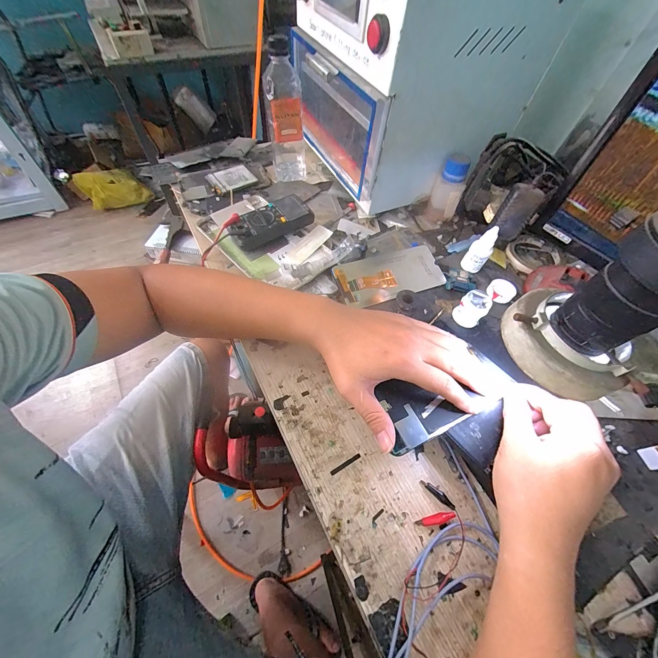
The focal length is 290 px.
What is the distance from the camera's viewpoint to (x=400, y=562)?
10.57 inches

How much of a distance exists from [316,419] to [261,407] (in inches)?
12.62

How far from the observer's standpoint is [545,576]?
202mm

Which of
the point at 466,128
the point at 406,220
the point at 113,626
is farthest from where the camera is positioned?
the point at 406,220

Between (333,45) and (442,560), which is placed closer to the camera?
(442,560)

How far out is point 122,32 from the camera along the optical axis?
0.884 m

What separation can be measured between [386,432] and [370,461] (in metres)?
0.065

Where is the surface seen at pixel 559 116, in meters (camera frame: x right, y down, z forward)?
(0.410, -0.377, 0.523)

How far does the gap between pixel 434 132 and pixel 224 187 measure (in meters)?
0.354

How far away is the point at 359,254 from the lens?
43.5 centimetres

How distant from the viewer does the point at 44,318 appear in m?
0.259

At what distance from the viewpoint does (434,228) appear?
1.710ft

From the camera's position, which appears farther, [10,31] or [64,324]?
[10,31]

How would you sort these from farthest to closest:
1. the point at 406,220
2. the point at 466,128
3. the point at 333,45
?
the point at 406,220, the point at 466,128, the point at 333,45

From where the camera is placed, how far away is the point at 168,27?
1.135 m

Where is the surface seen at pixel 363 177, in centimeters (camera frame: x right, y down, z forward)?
(5.2, -22.8, 44.4)

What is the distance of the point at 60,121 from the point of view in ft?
6.090

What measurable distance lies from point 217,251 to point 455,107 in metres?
0.398

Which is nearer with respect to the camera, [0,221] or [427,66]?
[427,66]

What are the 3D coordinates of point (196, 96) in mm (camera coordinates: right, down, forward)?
(-714, -1256, 1590)

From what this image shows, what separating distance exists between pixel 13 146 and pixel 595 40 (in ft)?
7.164

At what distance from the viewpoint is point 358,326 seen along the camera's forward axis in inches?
12.16

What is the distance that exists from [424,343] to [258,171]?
46.8cm
